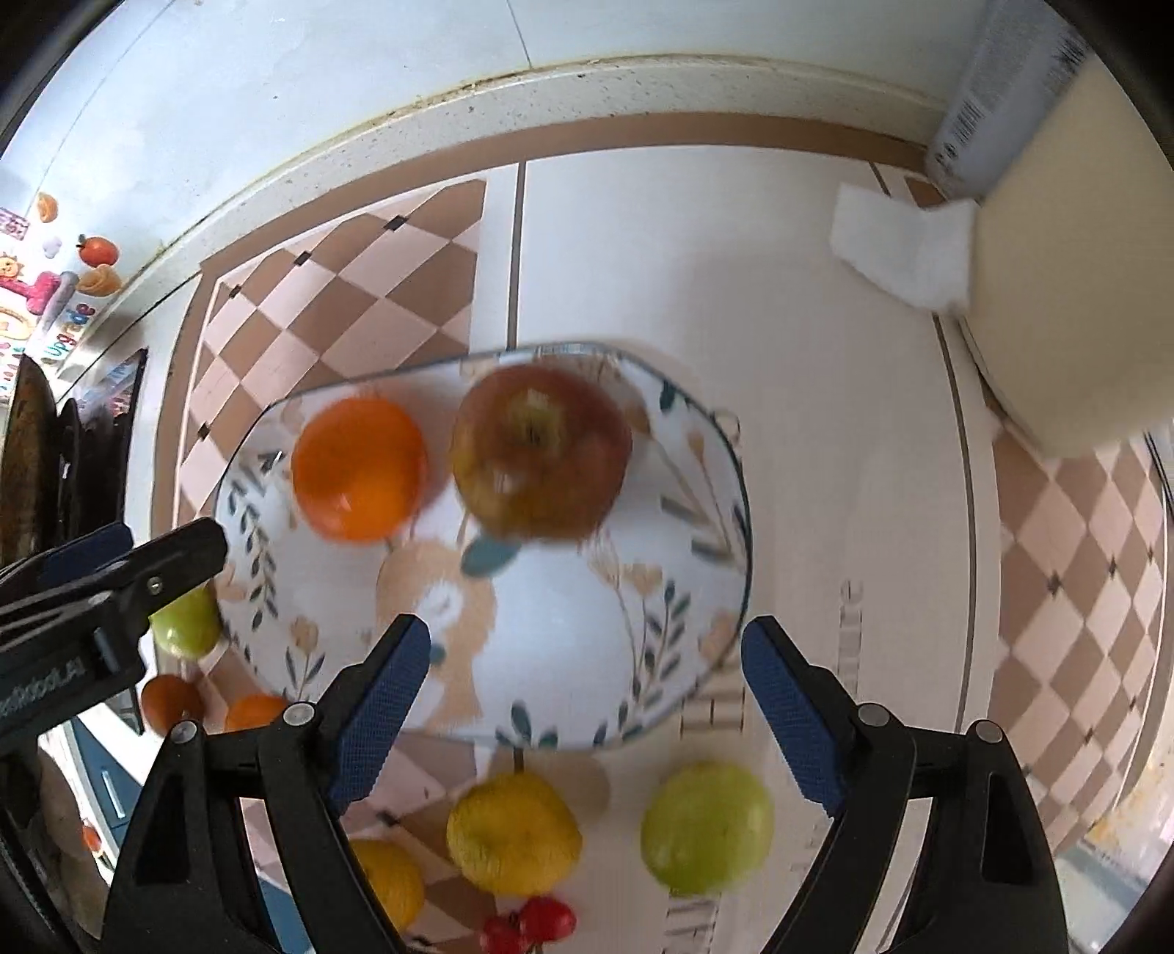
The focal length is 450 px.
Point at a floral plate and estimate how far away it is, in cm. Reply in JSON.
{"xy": [573, 660], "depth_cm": 17.8}
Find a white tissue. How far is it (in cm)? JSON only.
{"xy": [902, 249], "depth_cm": 16.9}
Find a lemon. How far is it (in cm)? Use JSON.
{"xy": [513, 834], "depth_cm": 13.8}
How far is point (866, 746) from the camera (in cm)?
6.1
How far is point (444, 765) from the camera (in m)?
0.192
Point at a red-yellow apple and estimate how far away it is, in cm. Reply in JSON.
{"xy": [541, 452], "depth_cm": 13.3}
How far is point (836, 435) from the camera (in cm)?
17.9
